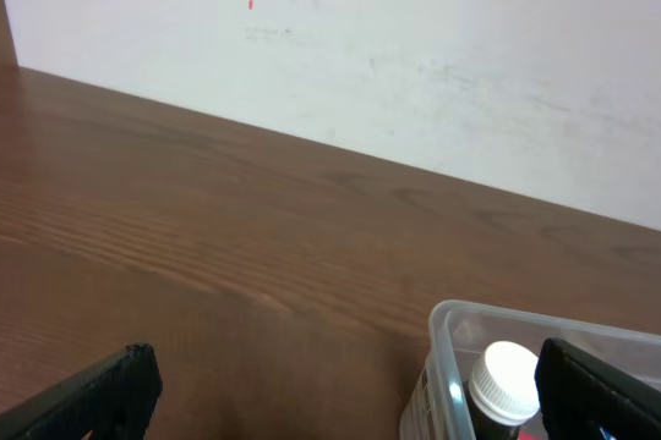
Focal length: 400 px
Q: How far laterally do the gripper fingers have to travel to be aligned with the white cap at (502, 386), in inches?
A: right: 2.7in
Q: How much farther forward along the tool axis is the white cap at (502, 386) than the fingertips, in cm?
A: 4.4cm
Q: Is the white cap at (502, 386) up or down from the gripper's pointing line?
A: down
